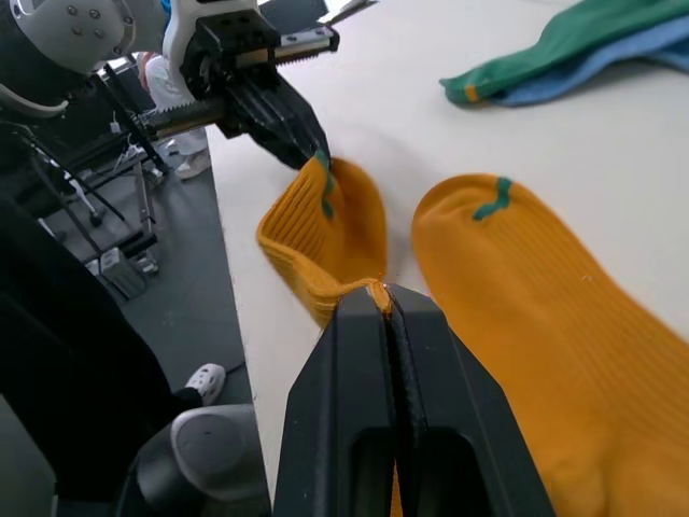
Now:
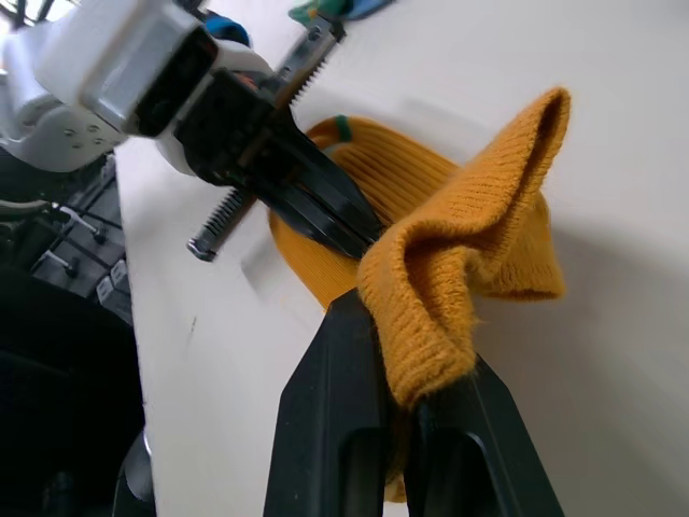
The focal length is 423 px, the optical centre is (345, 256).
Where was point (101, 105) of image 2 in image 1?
moved
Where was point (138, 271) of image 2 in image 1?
[235, 263]
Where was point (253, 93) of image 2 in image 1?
moved
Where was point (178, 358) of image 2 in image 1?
[288, 358]
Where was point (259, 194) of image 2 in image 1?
moved
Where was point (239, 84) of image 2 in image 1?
moved
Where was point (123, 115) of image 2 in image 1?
moved
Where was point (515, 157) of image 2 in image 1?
moved
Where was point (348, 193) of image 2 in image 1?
moved
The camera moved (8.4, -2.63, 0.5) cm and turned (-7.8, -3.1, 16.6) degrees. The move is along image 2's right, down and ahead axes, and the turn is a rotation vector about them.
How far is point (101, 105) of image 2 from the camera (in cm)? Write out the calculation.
In image 1: it moved, so can't triangulate
Estimated depth ~ 12.1 cm
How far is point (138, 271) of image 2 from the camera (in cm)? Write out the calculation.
In image 1: (235, 263)
Lens distortion: small
Without the rotation = (235, 263) rotated by (7.8, 3.1, -16.6) degrees = (257, 234)
Shift in x = 257 - 138 = 119 px
Pixels from centre = 257 - 345 = -88 px
Depth = (focal length * move right - pixels from centre * move ahead) / shift = (423 * 8.4 - (-88) * 0.5) / 119 = (3553.2 - (-44)) / 119 = 3597.2 / 119 = 30.2 cm
